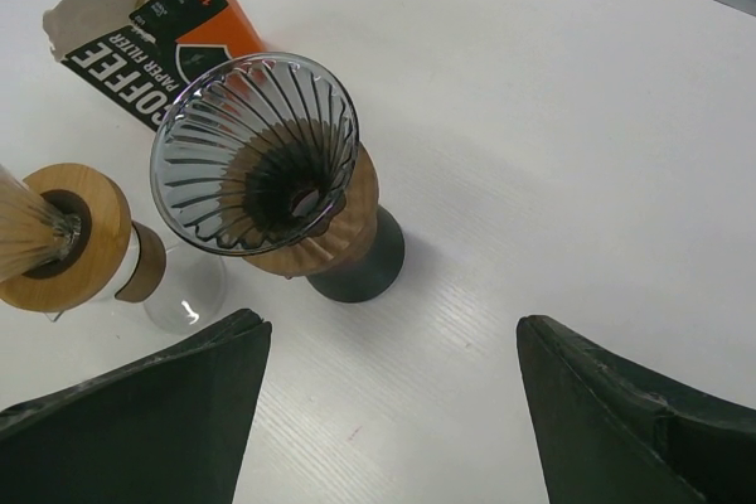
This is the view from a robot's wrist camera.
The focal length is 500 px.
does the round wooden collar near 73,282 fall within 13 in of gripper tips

yes

